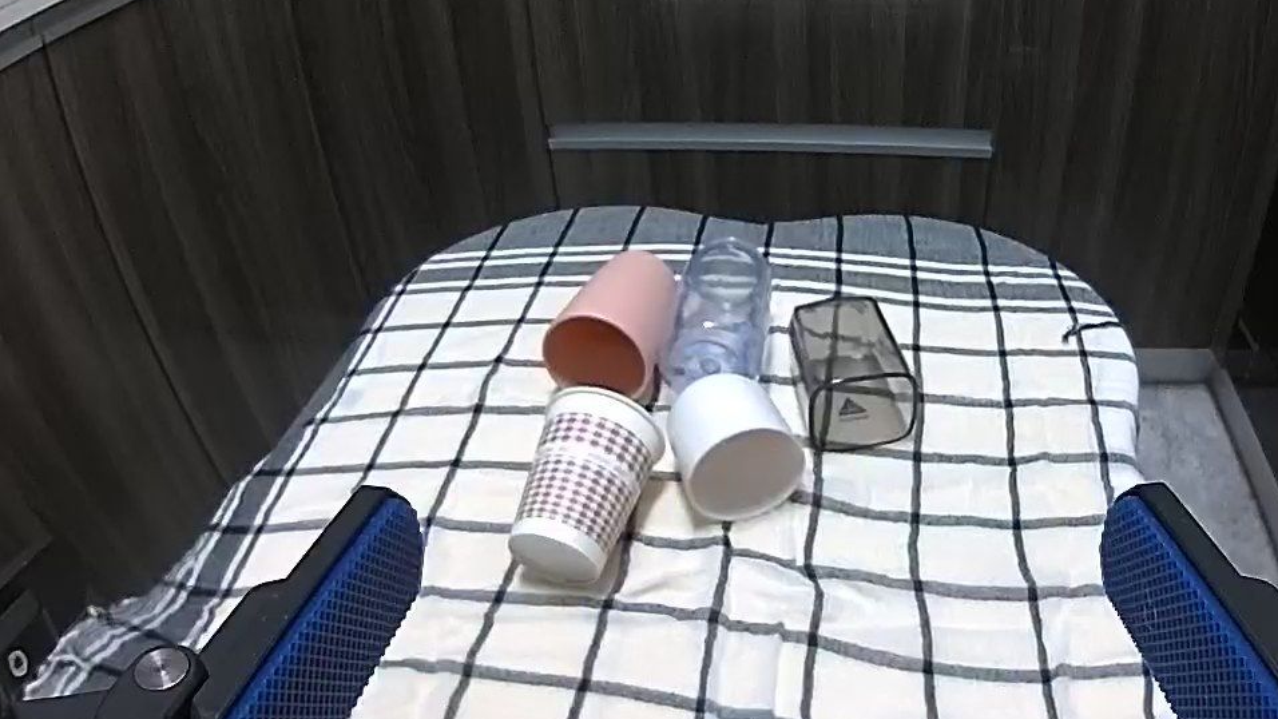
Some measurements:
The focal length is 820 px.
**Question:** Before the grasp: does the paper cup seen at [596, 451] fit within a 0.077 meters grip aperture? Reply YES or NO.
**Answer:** YES

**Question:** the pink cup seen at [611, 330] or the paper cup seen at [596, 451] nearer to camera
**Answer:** The paper cup is in front.

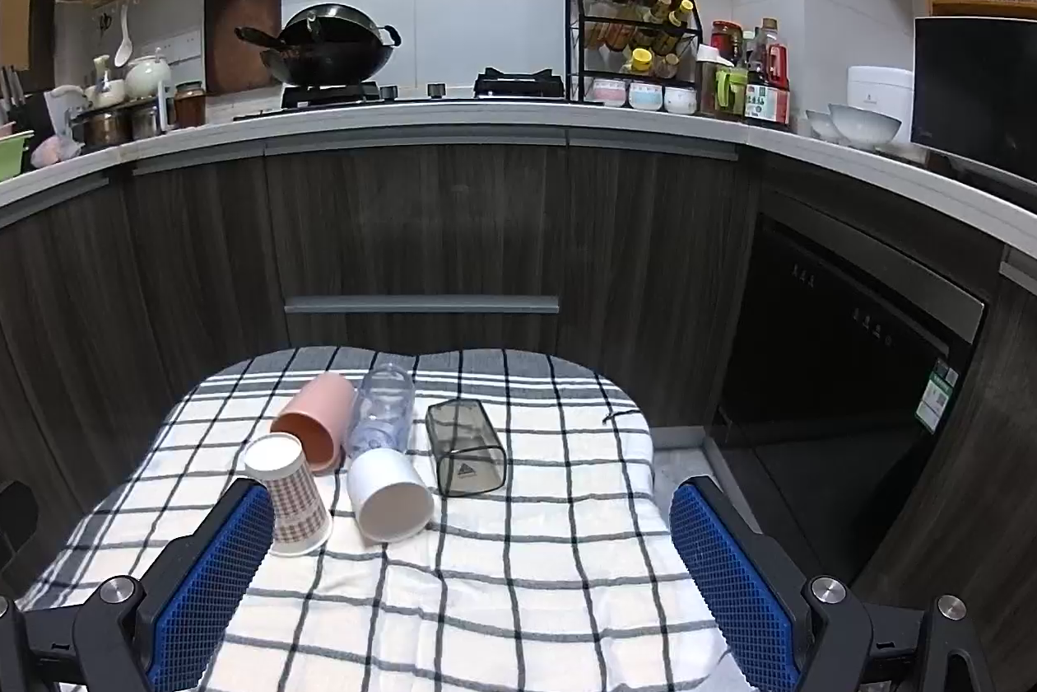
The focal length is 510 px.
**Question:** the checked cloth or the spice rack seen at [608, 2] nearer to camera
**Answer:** The checked cloth is in front.

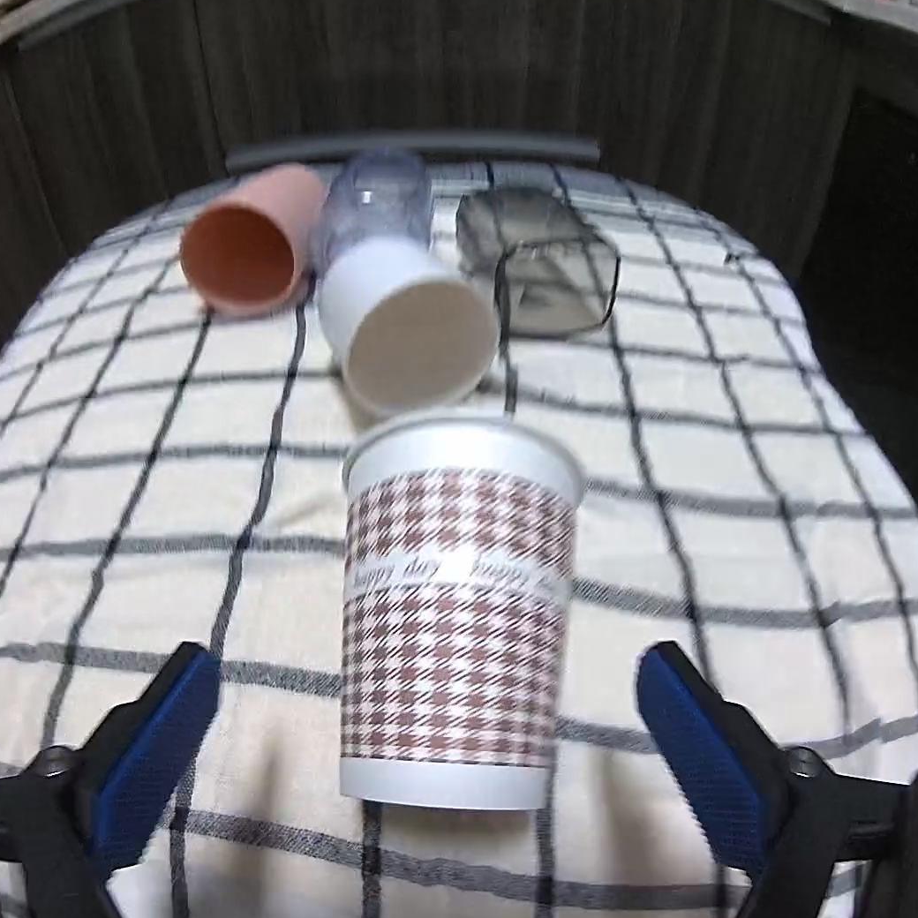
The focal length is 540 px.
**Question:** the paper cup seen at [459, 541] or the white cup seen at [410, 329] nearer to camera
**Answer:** The paper cup is in front.

